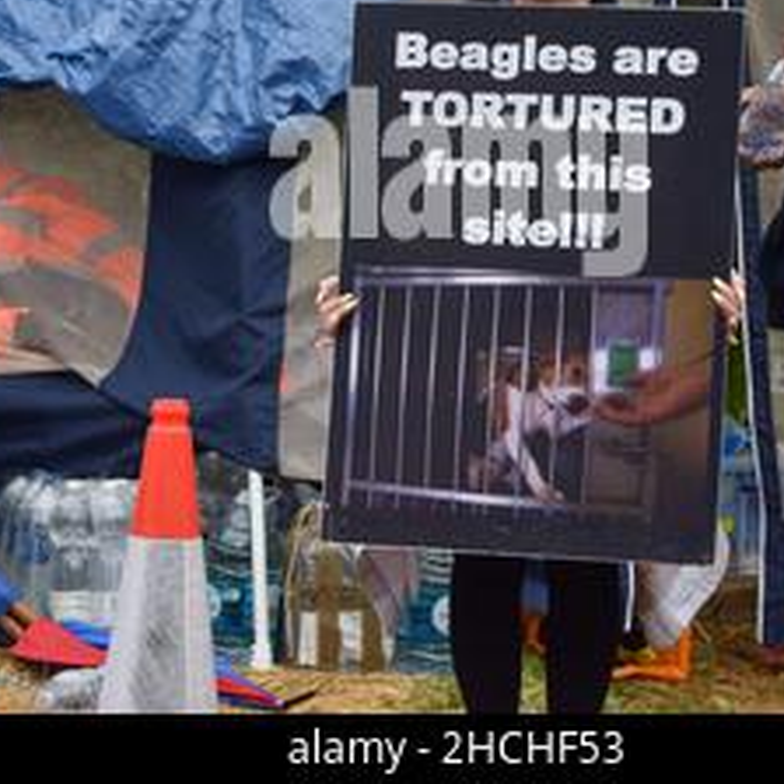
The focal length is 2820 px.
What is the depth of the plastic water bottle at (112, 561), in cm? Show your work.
Endpoints: (116, 479), (93, 621)
Actual size ≈ 38.4 cm
Apparent size = √((116 - 93)² + (621 - 479)²) = 144 px
Distance = focal length × actual size / apparent size = 2820 × 38.4 / 144 = 752.0 cm
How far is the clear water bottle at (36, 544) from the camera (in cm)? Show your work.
Endpoints: (38, 474), (41, 613)
Actual size ≈ 36.9 cm
Apparent size = √((41 - 38)² + (613 - 474)²) = 139 px
Distance = focal length × actual size / apparent size = 2820 × 36.9 / 139 = 748.6 cm
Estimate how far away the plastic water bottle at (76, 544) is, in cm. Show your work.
Endpoints: (87, 481), (78, 620)
Actual size ≈ 36.8 cm
Apparent size = √((87 - 78)² + (620 - 481)²) = 139 px
Distance = focal length × actual size / apparent size = 2820 × 36.8 / 139 = 746.6 cm
